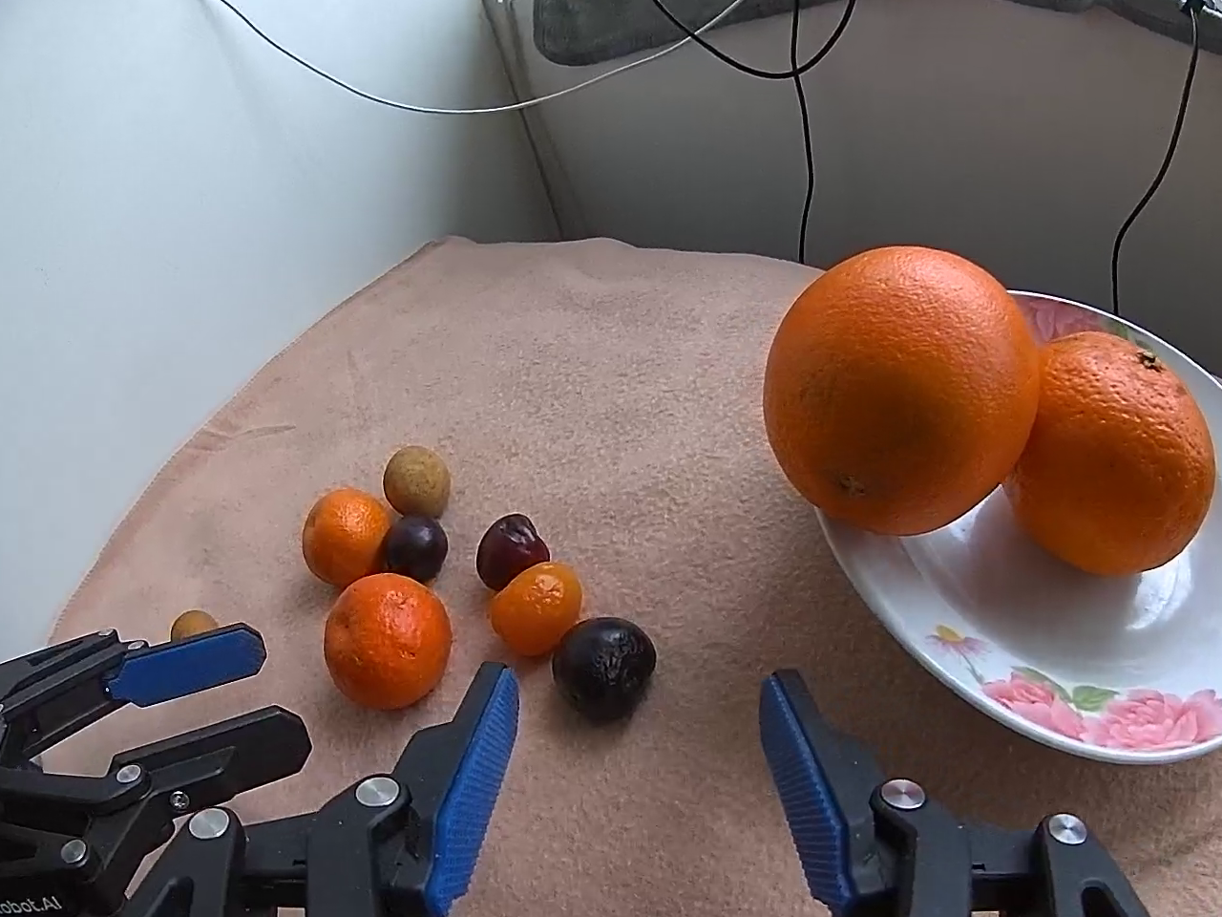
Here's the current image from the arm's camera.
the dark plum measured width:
1 inch
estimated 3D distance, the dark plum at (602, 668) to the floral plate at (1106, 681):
5 inches
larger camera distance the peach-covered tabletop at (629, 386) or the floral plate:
The peach-covered tabletop
